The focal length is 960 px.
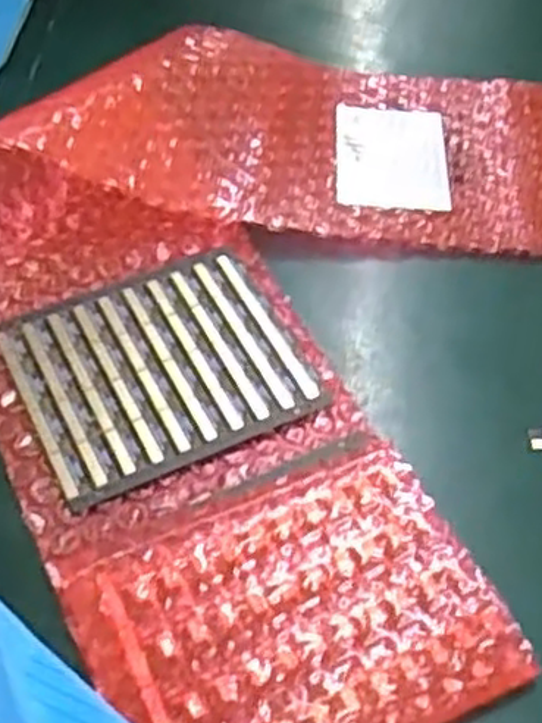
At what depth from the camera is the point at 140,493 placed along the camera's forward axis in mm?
324

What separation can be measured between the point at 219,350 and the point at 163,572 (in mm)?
92

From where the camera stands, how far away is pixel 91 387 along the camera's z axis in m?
0.349

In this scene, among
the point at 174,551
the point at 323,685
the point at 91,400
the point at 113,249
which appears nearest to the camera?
the point at 323,685

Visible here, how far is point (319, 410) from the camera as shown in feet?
1.136

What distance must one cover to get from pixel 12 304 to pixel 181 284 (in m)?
0.064

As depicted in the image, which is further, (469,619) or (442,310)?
(442,310)

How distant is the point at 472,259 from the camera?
1.307ft

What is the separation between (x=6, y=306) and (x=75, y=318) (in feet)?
0.090

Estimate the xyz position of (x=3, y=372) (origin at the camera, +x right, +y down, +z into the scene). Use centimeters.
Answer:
(-9.6, 0.4, 35.4)

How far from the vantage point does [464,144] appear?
1.436ft

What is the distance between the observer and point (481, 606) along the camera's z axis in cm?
29.2

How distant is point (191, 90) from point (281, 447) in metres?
0.176

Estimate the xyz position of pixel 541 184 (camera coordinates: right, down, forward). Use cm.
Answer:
(12.0, -7.8, 42.2)

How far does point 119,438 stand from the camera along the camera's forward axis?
1.104 feet

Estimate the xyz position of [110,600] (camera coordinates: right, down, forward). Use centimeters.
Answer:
(-4.8, 7.3, 29.6)

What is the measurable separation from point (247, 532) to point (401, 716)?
0.073 metres

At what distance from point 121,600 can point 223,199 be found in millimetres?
173

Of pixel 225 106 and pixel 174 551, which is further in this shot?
pixel 225 106

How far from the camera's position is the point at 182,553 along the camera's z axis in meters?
0.304

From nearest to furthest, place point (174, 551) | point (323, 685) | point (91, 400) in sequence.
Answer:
point (323, 685) < point (174, 551) < point (91, 400)

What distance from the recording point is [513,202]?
0.416m

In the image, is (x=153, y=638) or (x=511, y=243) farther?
(x=511, y=243)
